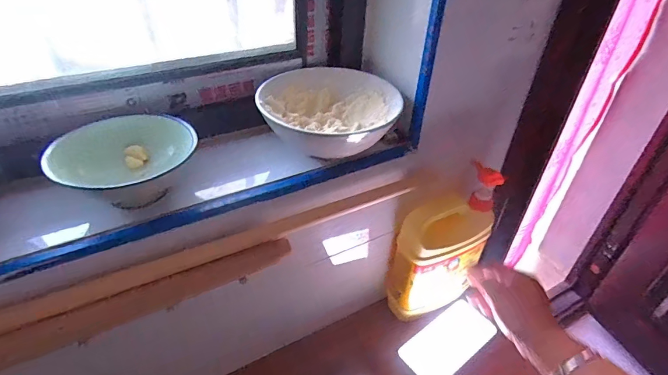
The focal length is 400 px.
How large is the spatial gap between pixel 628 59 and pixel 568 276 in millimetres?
802

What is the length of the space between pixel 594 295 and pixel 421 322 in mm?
1170

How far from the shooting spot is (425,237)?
21.05 inches

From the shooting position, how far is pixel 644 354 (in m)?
1.331

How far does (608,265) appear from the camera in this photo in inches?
54.07

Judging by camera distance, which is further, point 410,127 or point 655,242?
point 655,242

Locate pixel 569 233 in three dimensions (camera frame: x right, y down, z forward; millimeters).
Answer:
(911, 179, 1544)

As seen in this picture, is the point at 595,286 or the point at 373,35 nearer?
the point at 373,35

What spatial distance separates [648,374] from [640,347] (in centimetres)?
9.0

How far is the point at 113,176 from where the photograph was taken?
1.312ft

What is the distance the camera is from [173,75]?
0.448 metres

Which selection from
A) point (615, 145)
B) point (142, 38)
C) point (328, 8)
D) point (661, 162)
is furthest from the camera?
point (615, 145)

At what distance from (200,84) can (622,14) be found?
1192mm

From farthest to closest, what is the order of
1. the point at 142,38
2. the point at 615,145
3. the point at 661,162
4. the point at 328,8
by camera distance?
the point at 615,145 > the point at 661,162 > the point at 142,38 > the point at 328,8

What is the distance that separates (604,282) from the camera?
1.404 m

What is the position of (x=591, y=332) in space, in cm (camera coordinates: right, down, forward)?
(94.6, 53.1, 146.3)

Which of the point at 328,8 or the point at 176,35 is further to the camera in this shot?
the point at 176,35

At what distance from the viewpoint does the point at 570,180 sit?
4.848 feet

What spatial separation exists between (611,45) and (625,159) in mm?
463

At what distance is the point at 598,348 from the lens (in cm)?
143.8

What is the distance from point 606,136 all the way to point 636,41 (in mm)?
323

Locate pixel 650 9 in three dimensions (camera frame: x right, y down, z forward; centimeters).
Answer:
(88.2, -49.8, 111.2)

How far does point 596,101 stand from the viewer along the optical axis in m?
1.263
